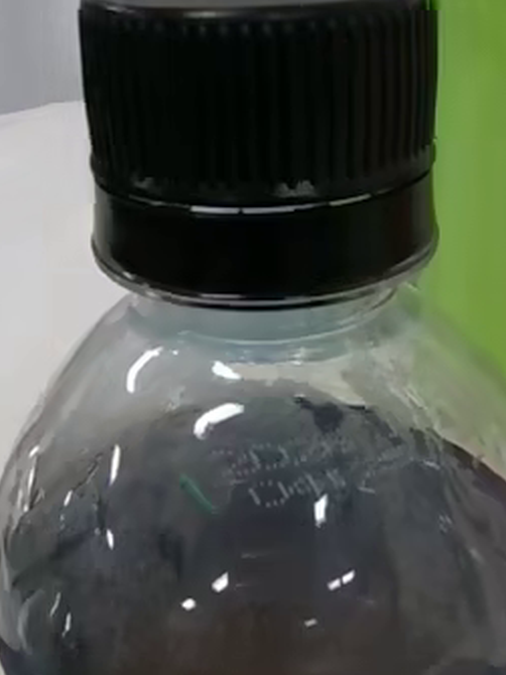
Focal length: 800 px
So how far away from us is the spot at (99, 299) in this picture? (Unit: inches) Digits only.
17.4
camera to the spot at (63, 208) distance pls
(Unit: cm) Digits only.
56.8
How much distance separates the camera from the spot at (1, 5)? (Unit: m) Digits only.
0.911
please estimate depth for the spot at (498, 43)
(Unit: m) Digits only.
0.266
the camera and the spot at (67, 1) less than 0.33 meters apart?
No.
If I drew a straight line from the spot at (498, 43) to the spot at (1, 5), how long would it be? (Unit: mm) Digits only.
788
